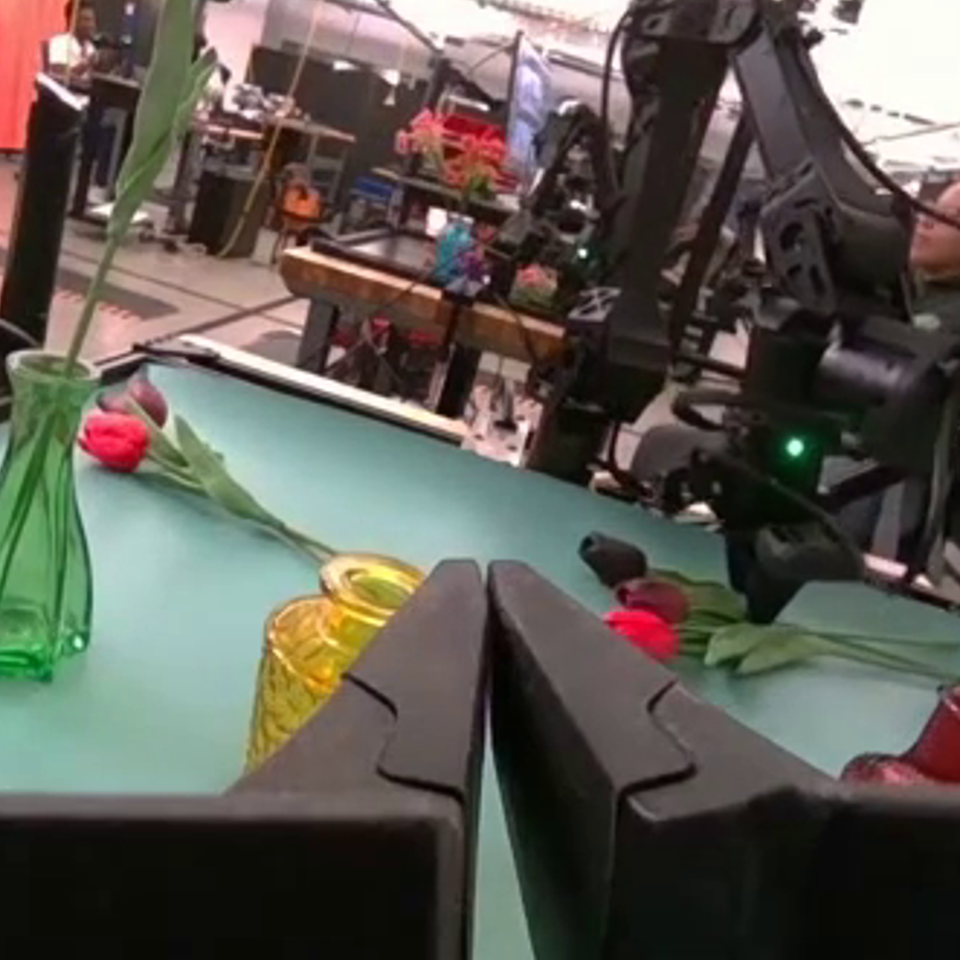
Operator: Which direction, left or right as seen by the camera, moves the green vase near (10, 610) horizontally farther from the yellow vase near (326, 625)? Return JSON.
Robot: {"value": "left"}
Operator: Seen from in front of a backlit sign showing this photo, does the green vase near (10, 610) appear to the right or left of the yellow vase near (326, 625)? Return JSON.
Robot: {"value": "left"}
